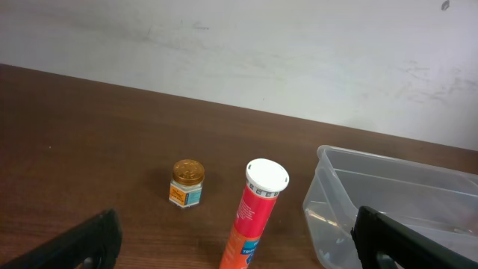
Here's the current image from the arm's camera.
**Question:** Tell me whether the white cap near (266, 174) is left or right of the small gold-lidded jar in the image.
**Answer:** right

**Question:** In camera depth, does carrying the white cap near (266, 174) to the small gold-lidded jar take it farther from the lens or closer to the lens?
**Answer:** farther

